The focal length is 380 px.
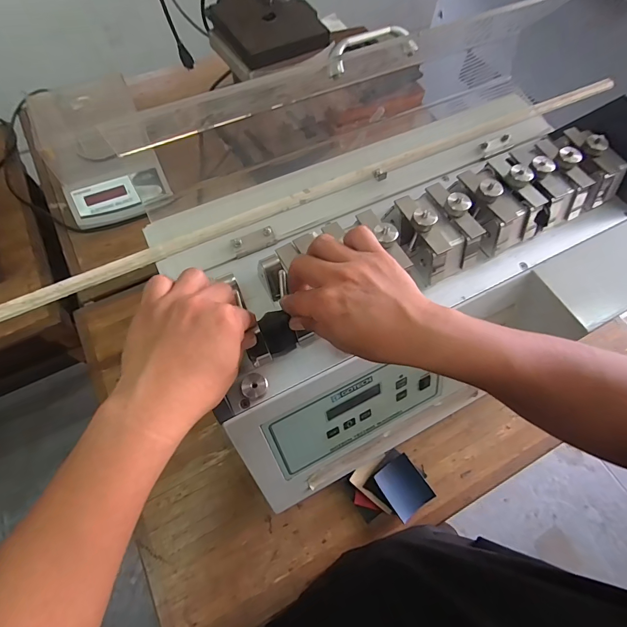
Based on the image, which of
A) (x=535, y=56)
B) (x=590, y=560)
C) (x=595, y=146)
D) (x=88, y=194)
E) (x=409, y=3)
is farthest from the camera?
(x=409, y=3)

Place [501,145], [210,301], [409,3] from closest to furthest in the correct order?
1. [210,301]
2. [501,145]
3. [409,3]

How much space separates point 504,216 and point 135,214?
0.676 m

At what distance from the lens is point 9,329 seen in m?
0.651

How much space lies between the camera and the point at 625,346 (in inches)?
26.17

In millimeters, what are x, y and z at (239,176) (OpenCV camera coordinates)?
(-157, -290, 803)

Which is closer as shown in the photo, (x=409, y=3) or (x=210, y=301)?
(x=210, y=301)

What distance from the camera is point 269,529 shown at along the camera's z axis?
531mm

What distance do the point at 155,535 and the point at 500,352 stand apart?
51.5 cm

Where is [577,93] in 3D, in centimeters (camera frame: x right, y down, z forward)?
(38.6, -32.0, 55.2)

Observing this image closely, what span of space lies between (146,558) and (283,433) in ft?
0.984

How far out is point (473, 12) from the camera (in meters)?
1.176

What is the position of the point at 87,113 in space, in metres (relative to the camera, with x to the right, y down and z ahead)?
(-0.425, -0.375, 0.710)

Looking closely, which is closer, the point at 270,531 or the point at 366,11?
the point at 270,531

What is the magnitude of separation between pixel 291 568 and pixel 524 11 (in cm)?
142.3

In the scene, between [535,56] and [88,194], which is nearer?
[88,194]

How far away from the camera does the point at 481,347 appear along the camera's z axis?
270 millimetres

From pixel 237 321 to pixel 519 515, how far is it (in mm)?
1399

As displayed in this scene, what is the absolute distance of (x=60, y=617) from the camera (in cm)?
18.2

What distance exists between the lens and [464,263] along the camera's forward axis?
1.425 ft

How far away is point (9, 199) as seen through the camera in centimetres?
76.1

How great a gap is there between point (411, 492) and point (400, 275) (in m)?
0.382

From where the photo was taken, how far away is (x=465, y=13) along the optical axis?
3.929 feet
